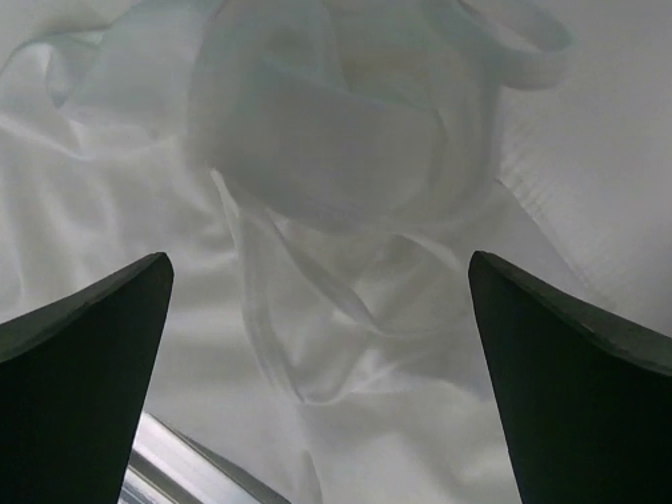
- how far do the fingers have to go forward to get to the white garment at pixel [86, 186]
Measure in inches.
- 1.9 inches
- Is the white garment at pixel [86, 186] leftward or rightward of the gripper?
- left
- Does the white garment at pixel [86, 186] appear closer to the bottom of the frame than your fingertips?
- no
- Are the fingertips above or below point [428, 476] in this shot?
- above
